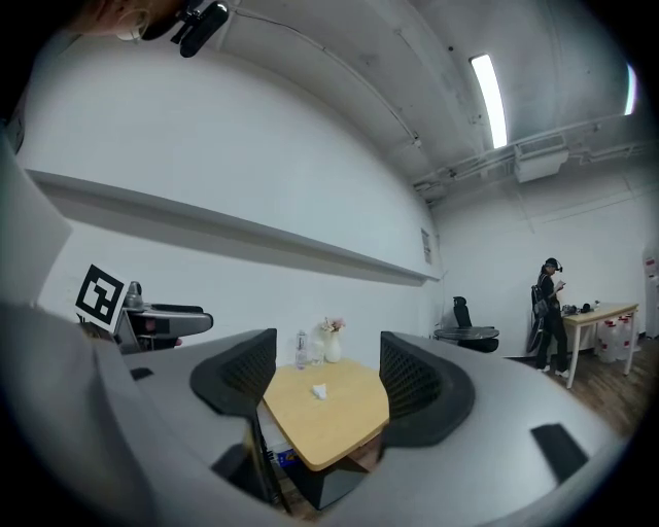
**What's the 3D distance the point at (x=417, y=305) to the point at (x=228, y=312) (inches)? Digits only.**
90.4

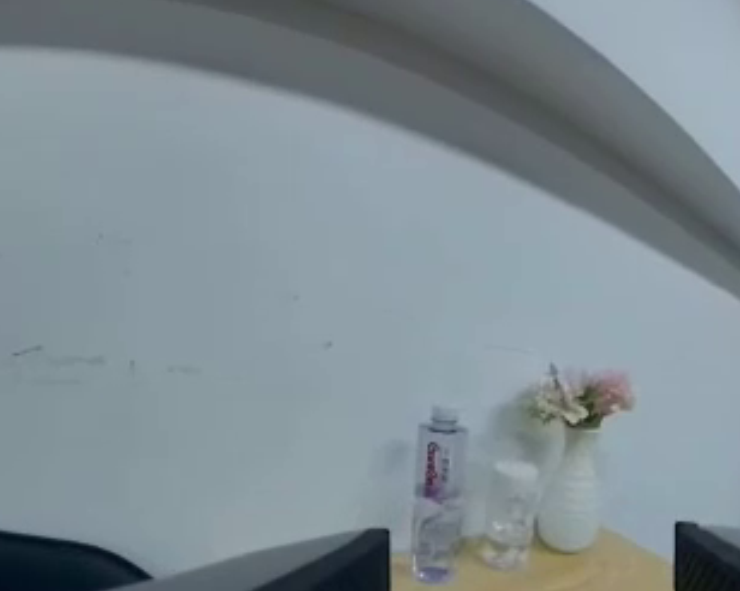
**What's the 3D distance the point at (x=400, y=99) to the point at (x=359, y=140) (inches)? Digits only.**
3.6

